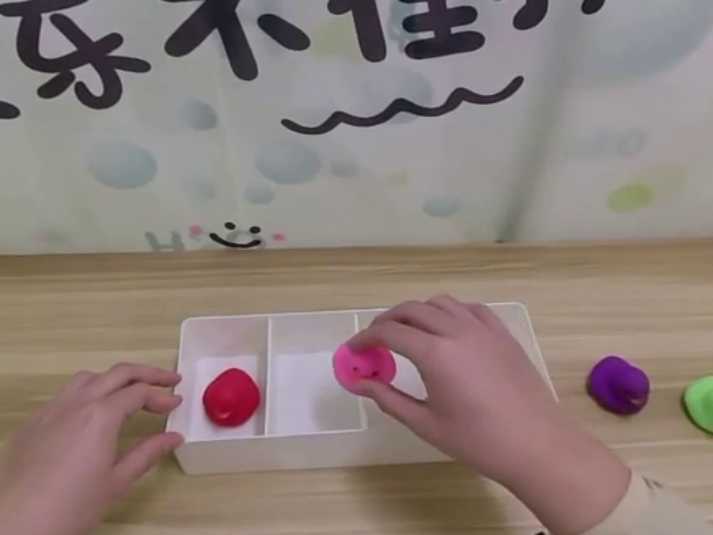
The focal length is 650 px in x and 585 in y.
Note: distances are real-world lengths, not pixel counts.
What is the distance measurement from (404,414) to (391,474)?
148mm

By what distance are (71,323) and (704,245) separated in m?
0.665

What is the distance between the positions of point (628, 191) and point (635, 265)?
9.3 cm

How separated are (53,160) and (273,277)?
24.8 cm

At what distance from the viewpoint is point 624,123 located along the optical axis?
1.923ft

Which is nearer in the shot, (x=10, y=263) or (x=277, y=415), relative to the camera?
(x=277, y=415)

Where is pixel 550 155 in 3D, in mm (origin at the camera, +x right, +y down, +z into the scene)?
(182, -116, 604)

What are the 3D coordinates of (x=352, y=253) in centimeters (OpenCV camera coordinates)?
(-0.5, -1.7, 70.5)

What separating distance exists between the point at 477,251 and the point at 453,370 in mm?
338

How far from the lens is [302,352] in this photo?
1.965ft

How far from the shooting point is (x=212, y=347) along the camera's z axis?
1.960ft

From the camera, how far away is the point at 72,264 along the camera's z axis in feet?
2.253

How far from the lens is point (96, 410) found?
41.5cm

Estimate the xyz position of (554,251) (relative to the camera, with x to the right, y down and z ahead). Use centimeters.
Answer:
(21.5, -2.1, 71.7)

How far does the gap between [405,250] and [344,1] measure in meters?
0.337

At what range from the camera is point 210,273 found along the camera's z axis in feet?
2.222

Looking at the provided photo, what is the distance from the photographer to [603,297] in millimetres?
671

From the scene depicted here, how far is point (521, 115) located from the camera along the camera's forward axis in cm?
55.1

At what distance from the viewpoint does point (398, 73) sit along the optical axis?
49.6 cm

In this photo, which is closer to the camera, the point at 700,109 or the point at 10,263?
the point at 700,109
